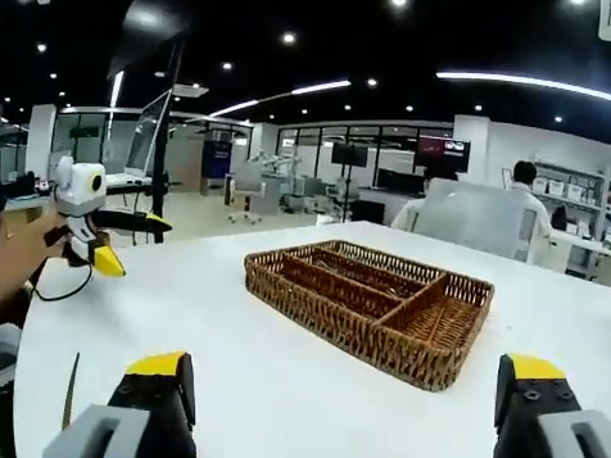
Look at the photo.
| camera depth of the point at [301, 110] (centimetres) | 542 |
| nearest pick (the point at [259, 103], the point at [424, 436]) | point at [424, 436] |
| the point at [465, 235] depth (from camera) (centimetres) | 93 |
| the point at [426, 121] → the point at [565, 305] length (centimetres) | 558 |
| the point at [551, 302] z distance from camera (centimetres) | 40 |
